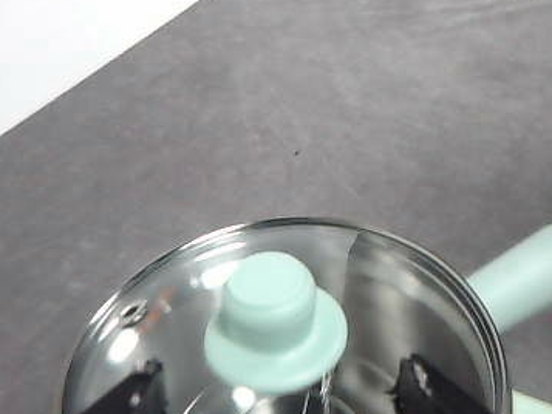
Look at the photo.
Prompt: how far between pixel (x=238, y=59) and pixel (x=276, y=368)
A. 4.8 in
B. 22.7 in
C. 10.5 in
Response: B. 22.7 in

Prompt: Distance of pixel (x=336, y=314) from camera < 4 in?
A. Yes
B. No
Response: B. No

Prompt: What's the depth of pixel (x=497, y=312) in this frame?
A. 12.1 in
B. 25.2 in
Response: A. 12.1 in

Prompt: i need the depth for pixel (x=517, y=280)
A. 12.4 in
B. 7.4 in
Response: A. 12.4 in

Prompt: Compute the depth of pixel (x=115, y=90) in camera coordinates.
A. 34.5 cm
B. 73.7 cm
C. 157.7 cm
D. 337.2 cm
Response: B. 73.7 cm

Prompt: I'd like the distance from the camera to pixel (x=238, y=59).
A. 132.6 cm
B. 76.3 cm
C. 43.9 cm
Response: B. 76.3 cm

